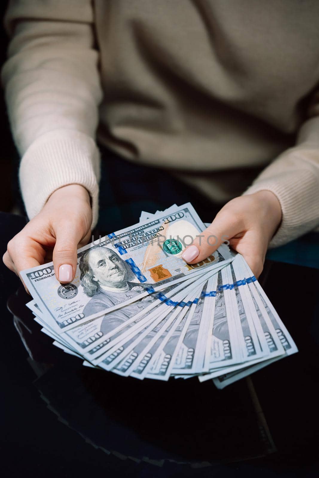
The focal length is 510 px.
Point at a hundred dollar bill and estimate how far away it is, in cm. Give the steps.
Pixel: (121, 269)
Edge pixels: (39, 304), (203, 226)
Span in the image = √((203 - 39)² + (304 - 226)²) = 182 px
True span ≈ 15.2 cm
Distance from the camera = focal length · true span / span in the image = 510 · 15.2 / 182 = 42.6 cm
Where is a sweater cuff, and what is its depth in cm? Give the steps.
Pixel: (59, 168)
Edge pixels: (21, 190), (96, 148)
Span in the image = √((96 - 21)² + (190 - 148)²) = 86 px
True span ≈ 8.2 cm
Distance from the camera = focal length · true span / span in the image = 510 · 8.2 / 86 = 48.6 cm
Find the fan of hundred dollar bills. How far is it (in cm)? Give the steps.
Pixel: (161, 306)
Edge pixels: (25, 283), (287, 331)
Span in the image = √((287 - 25)² + (331 - 283)²) = 266 px
True span ≈ 20.7 cm
Distance from the camera = focal length · true span / span in the image = 510 · 20.7 / 266 = 39.7 cm
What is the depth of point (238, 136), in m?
0.59
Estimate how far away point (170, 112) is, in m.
0.58
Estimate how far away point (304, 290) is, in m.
0.44
